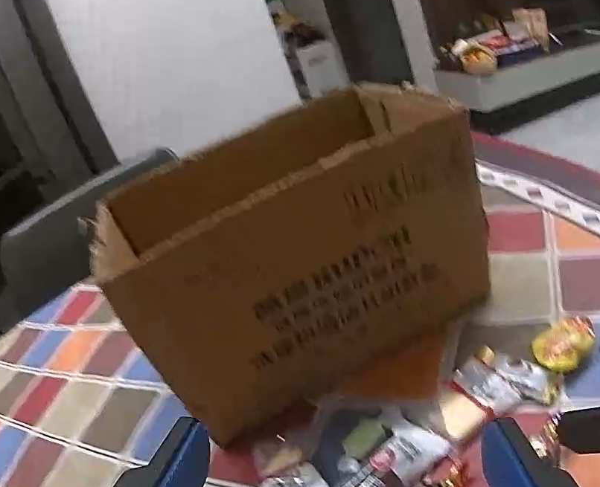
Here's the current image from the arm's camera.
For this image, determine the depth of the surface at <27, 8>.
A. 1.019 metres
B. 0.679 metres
A. 1.019 metres
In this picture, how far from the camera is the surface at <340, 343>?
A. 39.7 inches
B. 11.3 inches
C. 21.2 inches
B. 11.3 inches
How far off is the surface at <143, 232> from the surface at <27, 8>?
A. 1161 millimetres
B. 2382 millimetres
A. 1161 millimetres
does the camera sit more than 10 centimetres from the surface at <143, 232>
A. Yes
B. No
A. Yes
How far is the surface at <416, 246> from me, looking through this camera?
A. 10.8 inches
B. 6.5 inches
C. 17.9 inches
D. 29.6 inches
A. 10.8 inches
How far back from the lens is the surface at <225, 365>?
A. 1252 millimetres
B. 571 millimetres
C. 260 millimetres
C. 260 millimetres
